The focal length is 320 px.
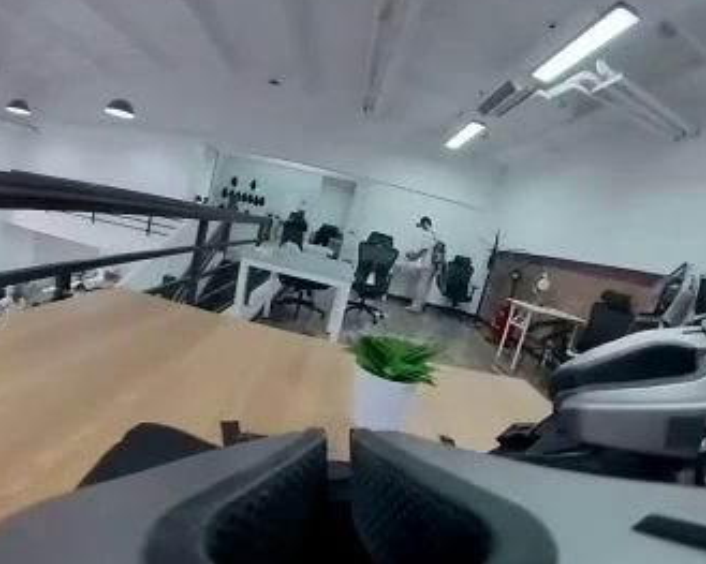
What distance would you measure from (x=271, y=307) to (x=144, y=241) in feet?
12.252

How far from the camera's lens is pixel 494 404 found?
2.167ft

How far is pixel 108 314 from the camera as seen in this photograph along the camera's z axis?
0.603 m

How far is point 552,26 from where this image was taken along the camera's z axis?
7.476 feet

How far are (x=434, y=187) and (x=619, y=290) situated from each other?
11.839 ft

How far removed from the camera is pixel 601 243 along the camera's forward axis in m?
3.167

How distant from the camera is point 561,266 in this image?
378.2 cm

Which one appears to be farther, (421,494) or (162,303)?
(162,303)

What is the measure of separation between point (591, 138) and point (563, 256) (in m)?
1.595

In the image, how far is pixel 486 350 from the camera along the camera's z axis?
395.3cm

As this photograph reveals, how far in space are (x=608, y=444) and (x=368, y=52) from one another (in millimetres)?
4820

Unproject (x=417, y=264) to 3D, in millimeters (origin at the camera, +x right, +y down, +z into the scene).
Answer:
(1142, -303, 5655)

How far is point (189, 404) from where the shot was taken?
0.412 m

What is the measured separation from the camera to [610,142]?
10.180 ft

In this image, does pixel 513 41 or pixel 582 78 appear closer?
pixel 582 78

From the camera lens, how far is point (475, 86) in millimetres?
3862

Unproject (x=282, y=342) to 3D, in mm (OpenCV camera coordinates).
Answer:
(-165, 141, 736)

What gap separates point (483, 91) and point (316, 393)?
15.611 ft

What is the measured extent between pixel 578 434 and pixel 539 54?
13.286 feet

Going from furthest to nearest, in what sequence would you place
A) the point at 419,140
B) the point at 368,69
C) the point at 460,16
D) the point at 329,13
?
the point at 419,140, the point at 368,69, the point at 329,13, the point at 460,16

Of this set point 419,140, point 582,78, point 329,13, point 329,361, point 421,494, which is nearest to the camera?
point 421,494

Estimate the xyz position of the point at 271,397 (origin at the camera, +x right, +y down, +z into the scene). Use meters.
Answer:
(-0.129, 0.187, 0.491)

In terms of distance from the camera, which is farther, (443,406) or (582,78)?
(582,78)
